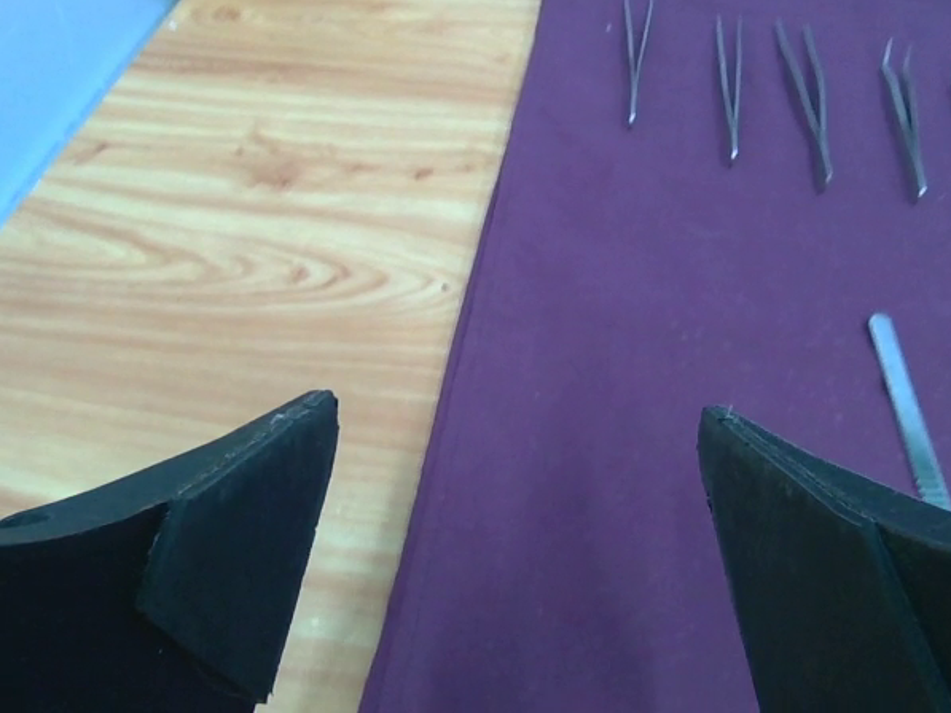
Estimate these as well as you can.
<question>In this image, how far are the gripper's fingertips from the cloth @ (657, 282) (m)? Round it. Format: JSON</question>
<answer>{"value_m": 0.13}</answer>
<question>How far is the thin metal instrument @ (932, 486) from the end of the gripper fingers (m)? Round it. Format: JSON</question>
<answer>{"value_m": 0.16}</answer>
